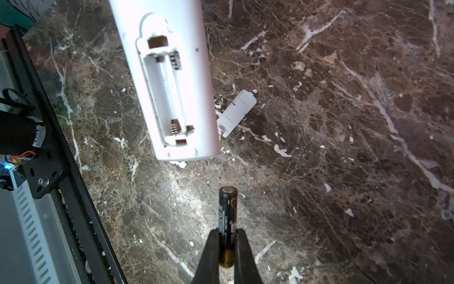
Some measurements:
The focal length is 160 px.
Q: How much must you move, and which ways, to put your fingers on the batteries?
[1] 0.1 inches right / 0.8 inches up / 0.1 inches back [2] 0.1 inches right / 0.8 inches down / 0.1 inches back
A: 1
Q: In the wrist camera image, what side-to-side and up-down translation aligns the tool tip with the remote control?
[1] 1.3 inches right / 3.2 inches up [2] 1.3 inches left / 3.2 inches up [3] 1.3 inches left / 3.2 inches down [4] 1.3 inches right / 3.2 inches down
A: 2
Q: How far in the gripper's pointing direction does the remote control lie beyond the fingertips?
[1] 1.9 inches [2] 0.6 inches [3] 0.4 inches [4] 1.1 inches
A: 1
